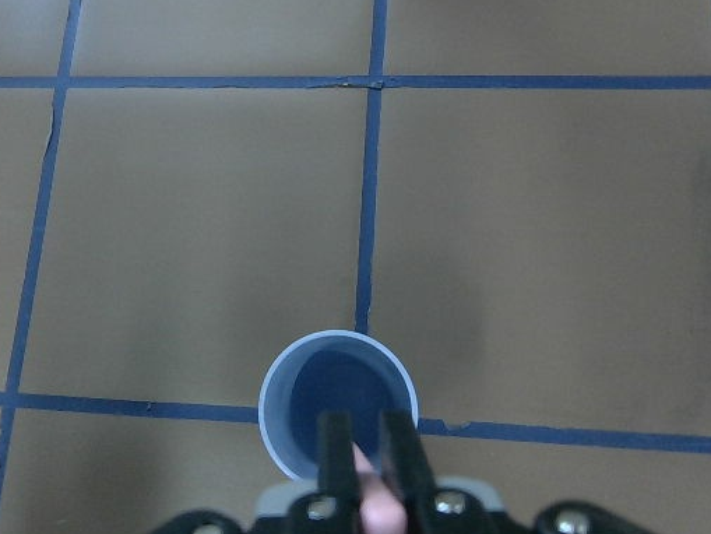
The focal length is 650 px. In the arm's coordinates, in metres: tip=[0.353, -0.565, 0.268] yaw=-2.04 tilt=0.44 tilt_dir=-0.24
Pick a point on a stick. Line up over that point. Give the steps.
Stick: at (382, 523)
Where the gripper would land: (387, 439)
Gap right in the picture: about 0.005 m
Gap up in the picture: about -0.011 m
Picture right, in the arm's axes = (cos(yaw), sin(yaw)) = (cos(-2.04), sin(-2.04)) = (-0.452, -0.892)
Picture up, in the arm's axes = (-sin(yaw), cos(yaw)) = (0.892, -0.452)
Move = gap right * picture right + gap up * picture up = 0.005 * (-0.452, -0.892) + (-0.011) * (0.892, -0.452) = (-0.012, 0.001) m
Goal = tip + move = (0.353, -0.565) + (-0.012, 0.001) = (0.341, -0.564) m
Distance to move = sqrt((-0.012)^2 + 0.001^2) = 0.012 m
Lined up already (within 0.02 m)? 0.012 < 0.02, so yes
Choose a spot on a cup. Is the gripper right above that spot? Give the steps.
Cup: at (305, 403)
Where the gripper would land: (387, 439)
Gap right in the picture: about -0.048 m
Gap up in the picture: about 0.023 m
Picture right, in the arm's axes = (cos(yaw), sin(yaw)) = (cos(-2.04), sin(-2.04)) = (-0.452, -0.892)
Picture up, in the arm's axes = (-sin(yaw), cos(yaw)) = (0.892, -0.452)
Move = gap right * picture right + gap up * picture up = -0.048 * (-0.452, -0.892) + 0.023 * (0.892, -0.452) = (0.042, 0.032) m
Goal = tip + move = (0.353, -0.565) + (0.042, 0.032) = (0.395, -0.533) m
Distance to move = sqrt(0.042^2 + 0.032^2) = 0.053 m
Lined up (within 0.02 m)? 0.053 >= 0.02, so no
